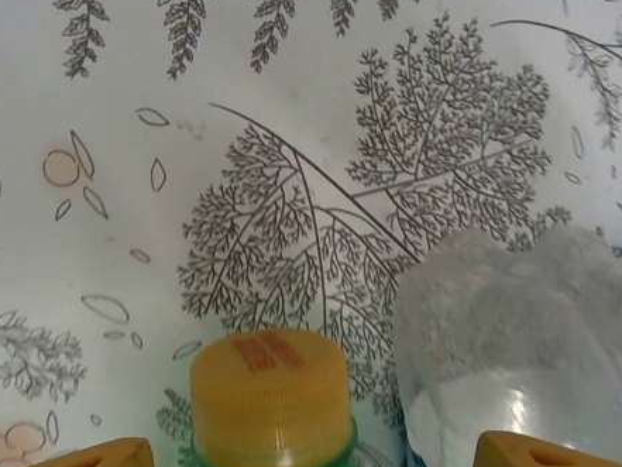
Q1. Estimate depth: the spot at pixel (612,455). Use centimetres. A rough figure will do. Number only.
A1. 11

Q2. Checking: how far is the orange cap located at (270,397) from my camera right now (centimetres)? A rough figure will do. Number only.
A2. 9

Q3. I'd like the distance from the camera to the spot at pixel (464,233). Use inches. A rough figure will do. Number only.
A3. 6

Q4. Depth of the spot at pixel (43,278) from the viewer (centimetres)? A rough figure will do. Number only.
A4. 12

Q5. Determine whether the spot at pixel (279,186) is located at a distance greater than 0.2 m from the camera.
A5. No.

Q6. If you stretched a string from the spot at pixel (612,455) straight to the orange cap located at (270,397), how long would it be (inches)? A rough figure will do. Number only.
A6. 3

